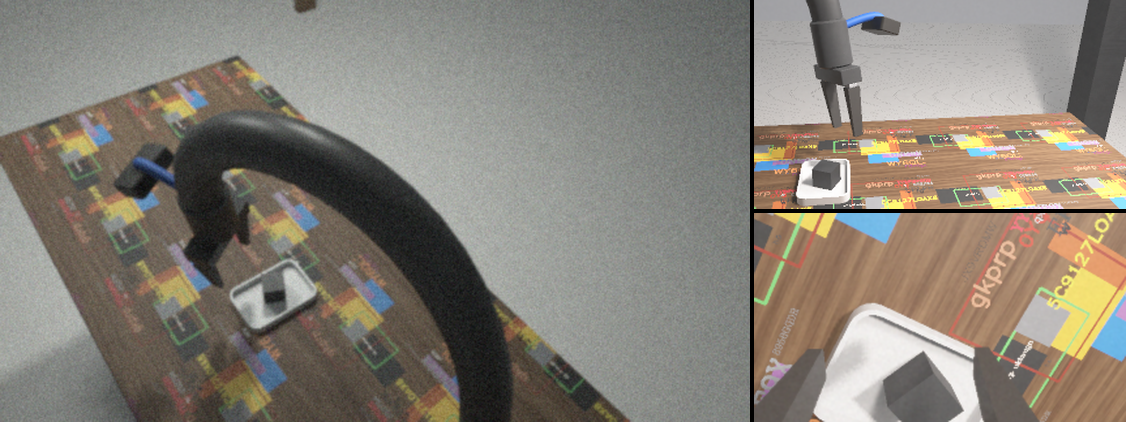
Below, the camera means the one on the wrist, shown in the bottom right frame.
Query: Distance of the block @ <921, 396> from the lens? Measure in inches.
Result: 9.1 in
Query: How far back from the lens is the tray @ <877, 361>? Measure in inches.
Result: 10.0 in
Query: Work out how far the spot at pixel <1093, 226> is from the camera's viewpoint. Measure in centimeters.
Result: 26.1 cm
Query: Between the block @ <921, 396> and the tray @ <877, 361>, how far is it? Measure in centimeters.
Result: 4.2 cm
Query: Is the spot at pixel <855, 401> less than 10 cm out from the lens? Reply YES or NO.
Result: NO
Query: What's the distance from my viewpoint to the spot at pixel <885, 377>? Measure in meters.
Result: 0.259 m
